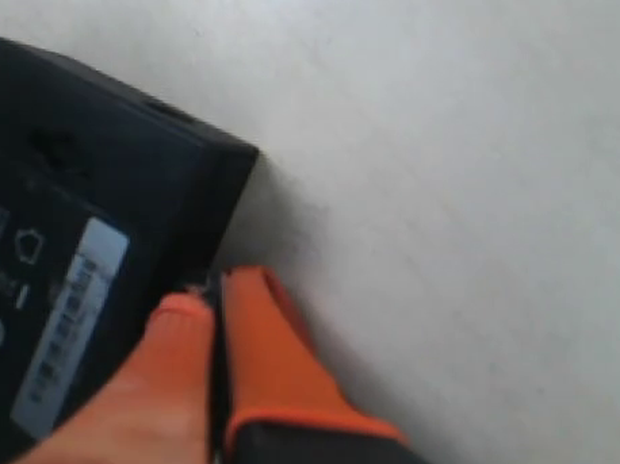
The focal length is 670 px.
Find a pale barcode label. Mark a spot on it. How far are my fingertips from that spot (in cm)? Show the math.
Where the fingertips would meet: at (221, 320), depth ≈ 12.0 cm
Pale barcode label: at (98, 259), depth ≈ 10.2 cm
Forward = object depth - fingertip depth = 10.2 - 12.0 = -1.8 cm
Right of the fingertips ≈ -1.9 cm
Down from the fingertips ≈ -1.4 cm
Straight-line distance = sqrt(forward^2 + right^2 + down^2) = sqrt((-1.8)^2 + (-1.9)^2 + (-1.4)^2) = 3.0 cm
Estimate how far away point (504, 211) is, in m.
0.11
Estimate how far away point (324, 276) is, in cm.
12.4
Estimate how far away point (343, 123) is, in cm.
12.3
